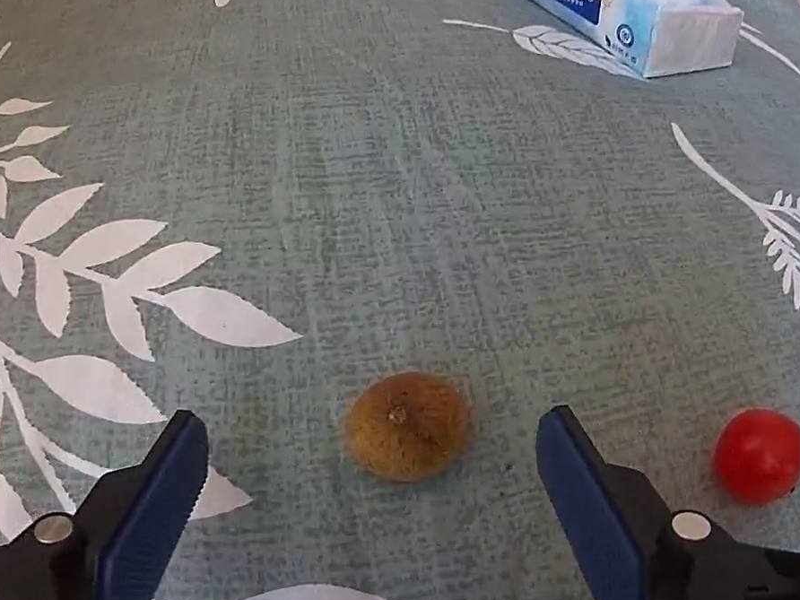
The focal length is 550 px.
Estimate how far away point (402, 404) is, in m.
0.118
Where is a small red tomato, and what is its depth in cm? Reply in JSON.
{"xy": [760, 456], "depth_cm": 10.9}
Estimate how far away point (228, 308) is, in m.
0.157
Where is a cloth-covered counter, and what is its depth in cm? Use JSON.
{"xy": [378, 182], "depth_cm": 19.3}
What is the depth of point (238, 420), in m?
0.136
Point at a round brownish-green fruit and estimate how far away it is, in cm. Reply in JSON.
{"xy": [407, 426], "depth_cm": 11.6}
